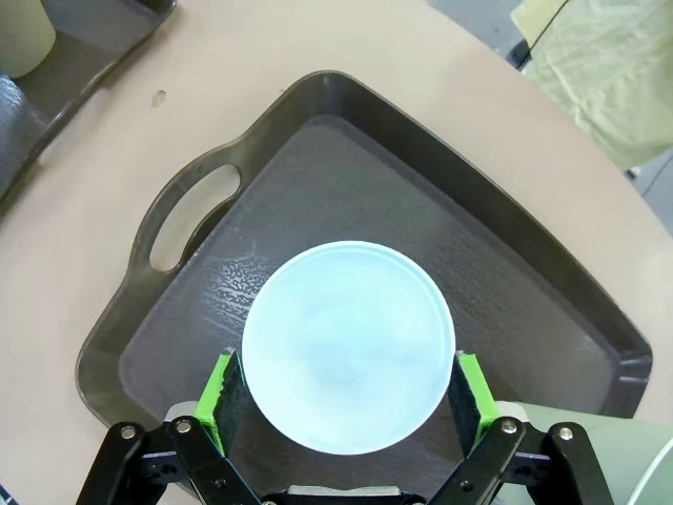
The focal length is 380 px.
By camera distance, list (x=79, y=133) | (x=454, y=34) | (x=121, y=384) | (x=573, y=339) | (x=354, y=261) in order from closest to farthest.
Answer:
(x=354, y=261), (x=121, y=384), (x=79, y=133), (x=573, y=339), (x=454, y=34)

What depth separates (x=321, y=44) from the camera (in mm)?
282

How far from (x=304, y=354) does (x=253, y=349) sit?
26mm

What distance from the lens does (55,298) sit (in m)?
0.23

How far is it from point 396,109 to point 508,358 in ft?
0.65

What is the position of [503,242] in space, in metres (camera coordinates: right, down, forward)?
(0.126, -0.015, 0.272)

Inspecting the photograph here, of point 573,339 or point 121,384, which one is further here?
point 573,339

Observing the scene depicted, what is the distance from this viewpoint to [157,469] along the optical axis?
0.299ft

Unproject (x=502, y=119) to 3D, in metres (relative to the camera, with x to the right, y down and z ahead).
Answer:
(0.144, -0.125, 0.296)

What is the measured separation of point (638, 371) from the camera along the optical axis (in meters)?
0.26

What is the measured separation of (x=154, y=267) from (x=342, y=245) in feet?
0.40

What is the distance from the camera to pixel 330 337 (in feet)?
0.63

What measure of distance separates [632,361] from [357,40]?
381mm

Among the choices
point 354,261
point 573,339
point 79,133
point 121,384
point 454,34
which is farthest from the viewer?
point 454,34

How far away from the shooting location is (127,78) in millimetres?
256

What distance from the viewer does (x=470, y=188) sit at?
259 mm

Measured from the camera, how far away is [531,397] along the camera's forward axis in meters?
0.26

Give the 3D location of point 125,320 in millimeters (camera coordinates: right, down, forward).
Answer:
(-137, 37, 218)

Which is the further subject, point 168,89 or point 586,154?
point 586,154

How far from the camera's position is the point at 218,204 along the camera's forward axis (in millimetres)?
249

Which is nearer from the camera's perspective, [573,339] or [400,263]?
[400,263]

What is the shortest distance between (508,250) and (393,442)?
169mm

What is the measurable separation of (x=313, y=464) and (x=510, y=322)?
0.17 m
